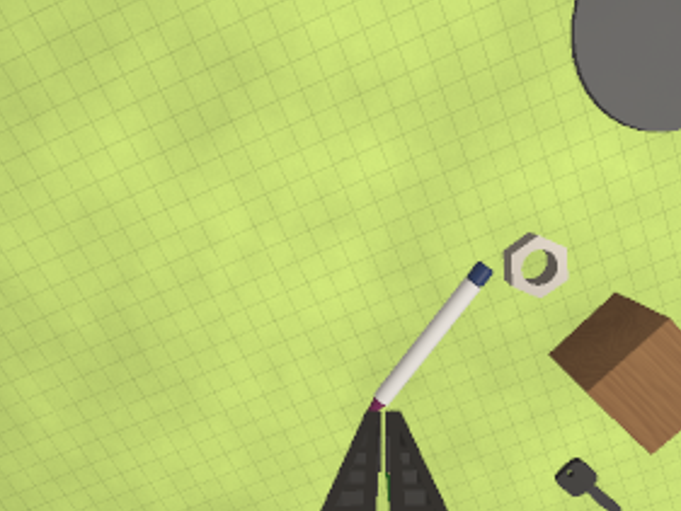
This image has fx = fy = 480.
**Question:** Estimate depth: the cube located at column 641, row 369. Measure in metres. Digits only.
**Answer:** 0.185

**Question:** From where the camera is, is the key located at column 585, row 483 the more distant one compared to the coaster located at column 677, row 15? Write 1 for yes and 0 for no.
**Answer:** 1

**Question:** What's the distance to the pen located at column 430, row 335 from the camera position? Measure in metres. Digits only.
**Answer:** 0.225

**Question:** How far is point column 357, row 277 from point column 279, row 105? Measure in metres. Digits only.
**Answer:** 0.084

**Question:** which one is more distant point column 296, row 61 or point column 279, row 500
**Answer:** point column 279, row 500

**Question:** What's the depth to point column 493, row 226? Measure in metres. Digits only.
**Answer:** 0.224

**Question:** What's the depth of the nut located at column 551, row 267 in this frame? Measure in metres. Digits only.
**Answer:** 0.219

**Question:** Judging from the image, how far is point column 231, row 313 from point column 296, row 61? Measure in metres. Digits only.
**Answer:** 0.119

